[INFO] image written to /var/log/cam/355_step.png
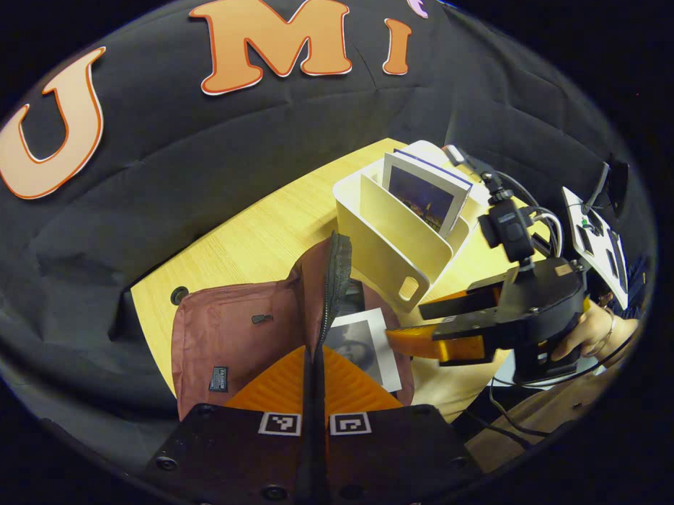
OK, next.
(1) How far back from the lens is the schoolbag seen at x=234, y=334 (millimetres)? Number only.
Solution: 323
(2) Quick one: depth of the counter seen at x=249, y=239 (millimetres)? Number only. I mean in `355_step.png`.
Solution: 560
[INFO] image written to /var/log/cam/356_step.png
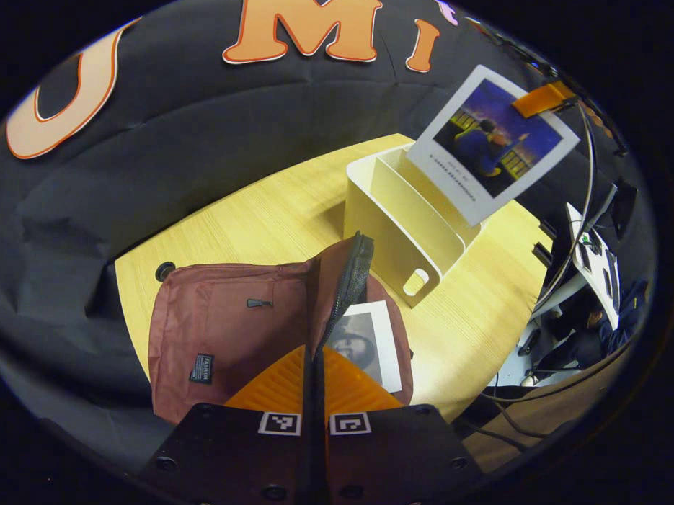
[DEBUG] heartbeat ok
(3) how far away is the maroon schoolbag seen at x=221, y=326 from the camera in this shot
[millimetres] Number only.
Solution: 279
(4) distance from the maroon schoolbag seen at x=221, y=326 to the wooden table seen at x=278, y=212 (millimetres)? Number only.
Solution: 347
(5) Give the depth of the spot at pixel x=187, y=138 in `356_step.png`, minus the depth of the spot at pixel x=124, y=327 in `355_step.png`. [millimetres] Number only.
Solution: -56
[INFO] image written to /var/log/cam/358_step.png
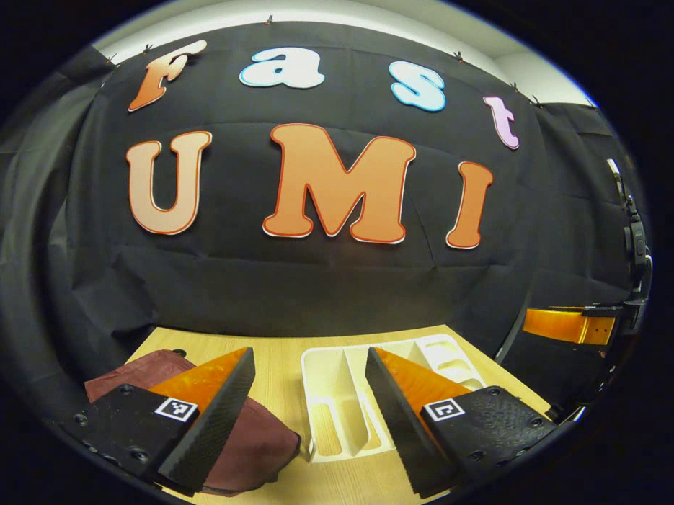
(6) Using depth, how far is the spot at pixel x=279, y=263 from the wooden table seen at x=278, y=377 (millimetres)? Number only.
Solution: 280
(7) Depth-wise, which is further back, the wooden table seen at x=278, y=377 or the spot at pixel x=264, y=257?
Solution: spot at pixel x=264, y=257
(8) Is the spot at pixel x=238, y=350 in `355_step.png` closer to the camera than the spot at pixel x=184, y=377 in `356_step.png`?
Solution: no
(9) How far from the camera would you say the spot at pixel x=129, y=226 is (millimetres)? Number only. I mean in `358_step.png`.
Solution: 387
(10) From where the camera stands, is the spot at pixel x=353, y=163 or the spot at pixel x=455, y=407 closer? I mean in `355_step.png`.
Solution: spot at pixel x=455, y=407
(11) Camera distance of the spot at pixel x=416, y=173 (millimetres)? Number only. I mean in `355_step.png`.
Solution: 366
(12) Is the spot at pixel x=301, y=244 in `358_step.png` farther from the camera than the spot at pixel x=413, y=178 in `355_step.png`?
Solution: yes
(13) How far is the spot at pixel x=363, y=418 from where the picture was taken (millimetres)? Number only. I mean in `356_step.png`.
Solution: 62
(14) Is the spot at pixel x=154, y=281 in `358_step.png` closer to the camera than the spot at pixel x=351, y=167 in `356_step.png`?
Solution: no
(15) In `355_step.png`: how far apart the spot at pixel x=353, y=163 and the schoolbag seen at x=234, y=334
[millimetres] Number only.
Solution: 708
